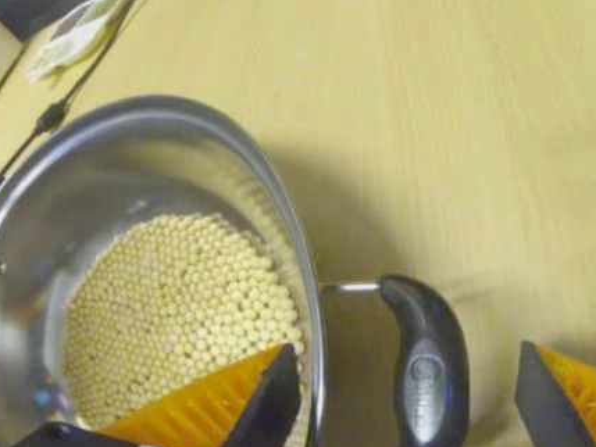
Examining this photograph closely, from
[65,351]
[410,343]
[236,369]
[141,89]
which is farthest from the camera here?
[141,89]

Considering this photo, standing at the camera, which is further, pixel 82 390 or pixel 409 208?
pixel 82 390

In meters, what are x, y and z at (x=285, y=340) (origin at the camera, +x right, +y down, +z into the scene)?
(-0.008, 0.064, 0.209)

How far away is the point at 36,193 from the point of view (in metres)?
0.254

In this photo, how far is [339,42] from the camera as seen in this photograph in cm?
30.0

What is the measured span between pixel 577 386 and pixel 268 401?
91 mm

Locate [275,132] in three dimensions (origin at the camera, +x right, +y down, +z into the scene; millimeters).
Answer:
(-16, -65, 283)

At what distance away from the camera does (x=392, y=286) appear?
0.127m

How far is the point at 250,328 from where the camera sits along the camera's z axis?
0.222 meters

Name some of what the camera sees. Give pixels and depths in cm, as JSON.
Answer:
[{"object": "pot", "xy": [74, 206], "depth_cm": 26.8}]

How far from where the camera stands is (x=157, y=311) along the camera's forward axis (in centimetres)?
25.3

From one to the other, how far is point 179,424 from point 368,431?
10.2cm

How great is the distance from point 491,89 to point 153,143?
0.191 meters

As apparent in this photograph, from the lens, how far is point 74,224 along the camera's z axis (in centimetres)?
27.6

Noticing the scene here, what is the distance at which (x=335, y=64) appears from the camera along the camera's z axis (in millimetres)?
290

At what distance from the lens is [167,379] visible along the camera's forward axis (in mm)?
234

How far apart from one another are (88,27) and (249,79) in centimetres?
35.0

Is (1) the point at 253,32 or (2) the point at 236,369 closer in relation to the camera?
(2) the point at 236,369
